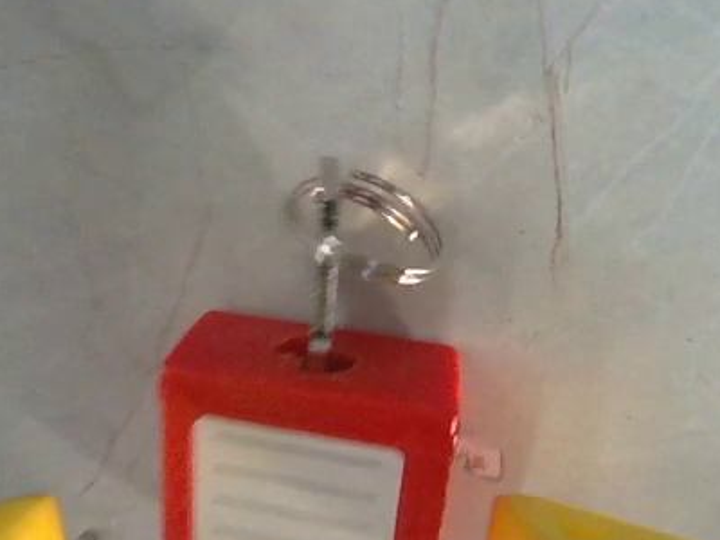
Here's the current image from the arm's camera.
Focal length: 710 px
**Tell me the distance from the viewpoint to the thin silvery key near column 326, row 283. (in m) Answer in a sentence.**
From the lens, the thin silvery key near column 326, row 283 is about 0.103 m away.

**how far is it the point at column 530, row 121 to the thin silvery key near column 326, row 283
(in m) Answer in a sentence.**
The distance of the point at column 530, row 121 from the thin silvery key near column 326, row 283 is about 0.035 m.

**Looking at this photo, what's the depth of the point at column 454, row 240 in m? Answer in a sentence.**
The point at column 454, row 240 lies at roughly 0.100 m from the camera.

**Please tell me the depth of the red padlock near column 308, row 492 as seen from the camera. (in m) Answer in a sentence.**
The red padlock near column 308, row 492 appears at a camera distance of 0.091 m.

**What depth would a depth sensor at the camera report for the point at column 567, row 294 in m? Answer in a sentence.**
The distance between the camera and the point at column 567, row 294 comes out to 0.101 m.

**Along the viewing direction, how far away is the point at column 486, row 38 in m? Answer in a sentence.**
The distance from the camera to the point at column 486, row 38 is 0.092 m.

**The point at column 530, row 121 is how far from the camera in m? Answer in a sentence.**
The depth of the point at column 530, row 121 is 0.095 m.

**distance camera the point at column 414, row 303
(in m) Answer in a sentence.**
Judging by eye, the point at column 414, row 303 is 0.104 m from the camera.

